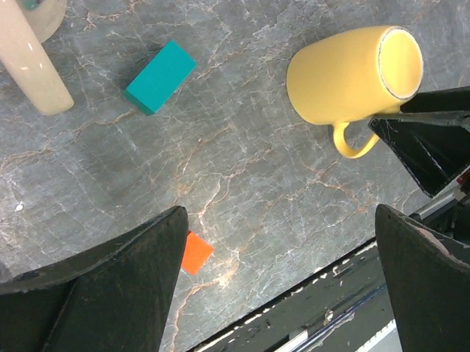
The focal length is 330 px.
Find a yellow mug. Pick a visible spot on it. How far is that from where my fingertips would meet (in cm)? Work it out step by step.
Where the fingertips would meet: at (279, 213), depth ≈ 14.9 cm
Yellow mug: at (355, 73), depth ≈ 25.5 cm
Ahead = object depth - fingertip depth = 25.5 - 14.9 = 10.6 cm
Right of the fingertips ≈ 5.8 cm
Down from the fingertips ≈ -9.7 cm
Straight-line distance = √(ahead² + right² + down²) = √(10.6² + 5.8² + (-9.7)²) = 15.5 cm
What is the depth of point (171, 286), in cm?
12.7
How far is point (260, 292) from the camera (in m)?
0.313
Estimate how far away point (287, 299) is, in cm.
33.1
